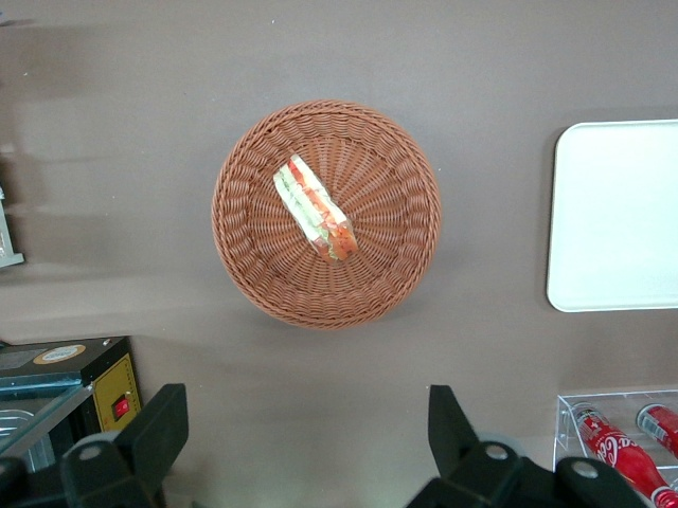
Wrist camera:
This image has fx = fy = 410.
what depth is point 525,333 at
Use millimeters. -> Somewhere near 613 mm.
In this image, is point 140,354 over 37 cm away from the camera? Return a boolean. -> true
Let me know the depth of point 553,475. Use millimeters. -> It's about 101 mm away.
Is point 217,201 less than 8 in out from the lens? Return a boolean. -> false
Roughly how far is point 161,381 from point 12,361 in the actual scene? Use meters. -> ~0.192 m
